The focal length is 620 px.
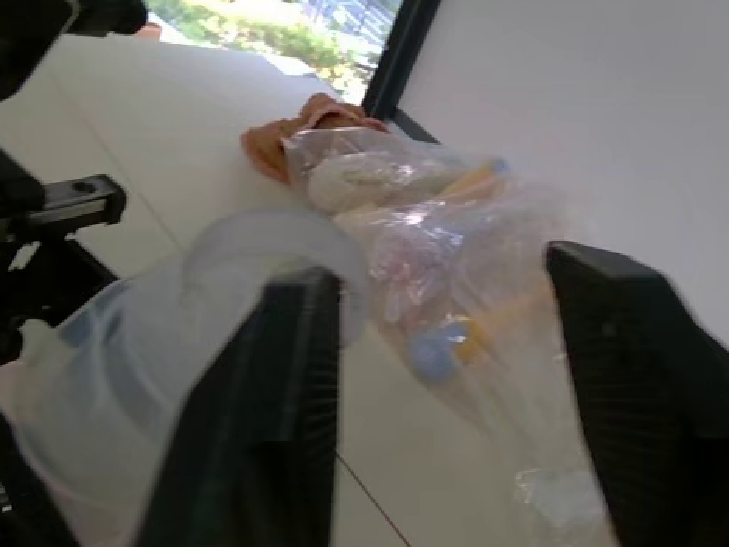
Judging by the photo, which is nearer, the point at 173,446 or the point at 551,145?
the point at 173,446

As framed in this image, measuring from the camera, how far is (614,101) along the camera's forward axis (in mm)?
690

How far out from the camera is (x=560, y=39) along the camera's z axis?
0.736 m

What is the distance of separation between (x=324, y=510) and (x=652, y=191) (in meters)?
0.681

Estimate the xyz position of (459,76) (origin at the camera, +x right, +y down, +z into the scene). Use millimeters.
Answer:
(133, -277, 850)

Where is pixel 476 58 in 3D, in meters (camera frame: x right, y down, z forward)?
(0.154, -0.297, 0.829)

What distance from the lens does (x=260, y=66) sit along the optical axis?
909mm

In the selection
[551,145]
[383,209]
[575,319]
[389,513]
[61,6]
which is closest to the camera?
[575,319]

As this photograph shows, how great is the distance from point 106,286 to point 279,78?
788mm

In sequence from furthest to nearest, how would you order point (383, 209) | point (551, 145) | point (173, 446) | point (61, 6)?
point (551, 145) > point (383, 209) > point (61, 6) > point (173, 446)

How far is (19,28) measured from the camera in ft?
0.387

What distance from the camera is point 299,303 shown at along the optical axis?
0.261 feet

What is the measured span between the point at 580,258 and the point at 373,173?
0.470m

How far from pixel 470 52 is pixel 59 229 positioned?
76.8 centimetres

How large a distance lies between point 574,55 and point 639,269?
726 mm

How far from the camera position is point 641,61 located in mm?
665

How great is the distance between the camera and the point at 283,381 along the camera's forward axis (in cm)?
6.7

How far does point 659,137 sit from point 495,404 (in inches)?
16.23

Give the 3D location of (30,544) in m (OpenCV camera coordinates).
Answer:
(-0.056, 0.046, 0.105)

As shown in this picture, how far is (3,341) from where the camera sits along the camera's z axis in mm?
162

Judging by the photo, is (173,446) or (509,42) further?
(509,42)

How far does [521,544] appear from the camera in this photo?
35.5cm

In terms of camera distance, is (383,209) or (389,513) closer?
(389,513)
